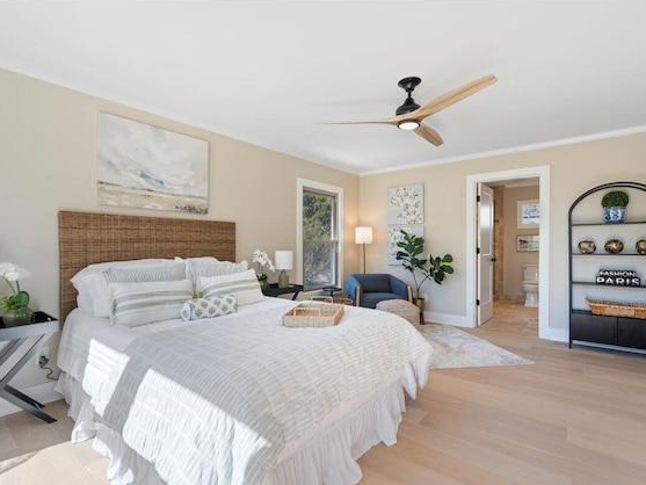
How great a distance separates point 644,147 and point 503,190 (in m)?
3.56

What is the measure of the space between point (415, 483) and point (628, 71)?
3.21m

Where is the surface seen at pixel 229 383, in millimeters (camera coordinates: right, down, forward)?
(-388, 578, 1372)

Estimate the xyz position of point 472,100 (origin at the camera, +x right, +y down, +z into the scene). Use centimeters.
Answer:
(134, -128, 306)

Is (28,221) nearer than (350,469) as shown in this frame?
No

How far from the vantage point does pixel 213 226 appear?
3634 millimetres

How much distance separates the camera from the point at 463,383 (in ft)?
9.96

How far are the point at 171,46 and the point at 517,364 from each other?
13.6ft

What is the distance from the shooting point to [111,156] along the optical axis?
2.86m

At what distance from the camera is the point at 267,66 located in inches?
95.5

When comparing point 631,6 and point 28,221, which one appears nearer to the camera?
point 631,6

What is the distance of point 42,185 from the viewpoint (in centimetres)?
250

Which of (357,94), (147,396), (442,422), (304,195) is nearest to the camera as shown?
(147,396)

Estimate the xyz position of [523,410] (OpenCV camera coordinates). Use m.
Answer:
(1.49, 1.25, 2.57)

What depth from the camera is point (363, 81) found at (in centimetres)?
265

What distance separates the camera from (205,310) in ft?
7.92

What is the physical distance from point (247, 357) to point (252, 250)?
8.55 feet

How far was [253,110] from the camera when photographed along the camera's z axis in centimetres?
323

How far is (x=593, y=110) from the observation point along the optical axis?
336 centimetres

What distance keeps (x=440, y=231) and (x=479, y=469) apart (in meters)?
3.77

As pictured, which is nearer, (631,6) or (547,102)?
(631,6)

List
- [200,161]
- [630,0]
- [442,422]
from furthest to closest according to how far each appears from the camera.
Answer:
[200,161]
[442,422]
[630,0]

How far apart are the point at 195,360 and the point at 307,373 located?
0.53 meters
